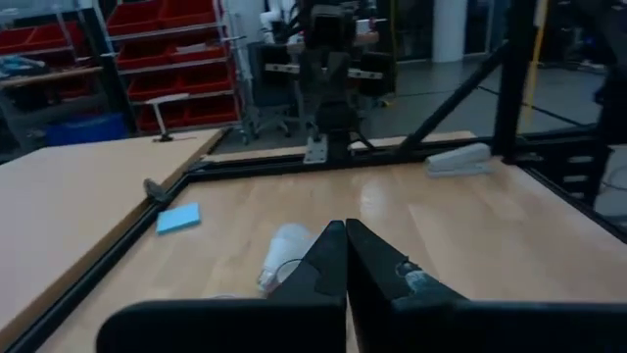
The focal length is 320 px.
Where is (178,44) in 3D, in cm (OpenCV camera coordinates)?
(-128.6, -125.9, 295.7)

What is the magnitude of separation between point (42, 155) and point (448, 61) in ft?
18.09

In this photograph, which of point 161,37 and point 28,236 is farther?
point 161,37

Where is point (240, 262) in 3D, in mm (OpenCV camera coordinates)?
(-109, 120, 458)

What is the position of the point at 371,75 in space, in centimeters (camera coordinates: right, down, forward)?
(8.1, -14.9, 46.1)

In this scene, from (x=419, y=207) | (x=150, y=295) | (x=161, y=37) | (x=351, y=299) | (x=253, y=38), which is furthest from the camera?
(x=253, y=38)

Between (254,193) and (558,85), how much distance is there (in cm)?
480.1

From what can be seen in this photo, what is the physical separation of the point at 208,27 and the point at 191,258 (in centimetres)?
289.4

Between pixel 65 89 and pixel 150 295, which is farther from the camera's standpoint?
pixel 65 89

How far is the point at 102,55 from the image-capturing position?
3.08 meters

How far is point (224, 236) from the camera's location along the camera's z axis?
20.55 inches

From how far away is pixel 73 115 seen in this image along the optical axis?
2.98m

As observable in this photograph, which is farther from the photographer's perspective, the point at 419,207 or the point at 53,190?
the point at 53,190

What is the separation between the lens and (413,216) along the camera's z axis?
1.702 ft

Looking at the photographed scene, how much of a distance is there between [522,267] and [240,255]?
0.38 meters

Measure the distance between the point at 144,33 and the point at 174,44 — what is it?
0.864ft

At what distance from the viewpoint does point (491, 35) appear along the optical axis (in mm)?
5321

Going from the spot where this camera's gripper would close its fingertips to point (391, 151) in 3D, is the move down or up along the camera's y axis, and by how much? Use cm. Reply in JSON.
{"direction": "up", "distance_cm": 8.1}

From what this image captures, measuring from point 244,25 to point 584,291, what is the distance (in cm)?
351.0

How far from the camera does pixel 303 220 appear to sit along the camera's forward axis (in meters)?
0.54

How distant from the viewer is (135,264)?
1.570 ft

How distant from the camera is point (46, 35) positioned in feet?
11.18

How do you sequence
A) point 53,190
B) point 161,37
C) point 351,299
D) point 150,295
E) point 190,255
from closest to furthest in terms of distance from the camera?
point 351,299 → point 150,295 → point 190,255 → point 53,190 → point 161,37

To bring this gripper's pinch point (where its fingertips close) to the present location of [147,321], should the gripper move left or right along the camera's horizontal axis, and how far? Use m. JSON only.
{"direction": "left", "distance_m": 0.029}

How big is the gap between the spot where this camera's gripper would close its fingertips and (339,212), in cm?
44.5

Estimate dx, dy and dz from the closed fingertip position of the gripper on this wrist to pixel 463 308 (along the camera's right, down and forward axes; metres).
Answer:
(0.007, -0.004, -0.073)

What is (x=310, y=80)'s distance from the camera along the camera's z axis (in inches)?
17.57
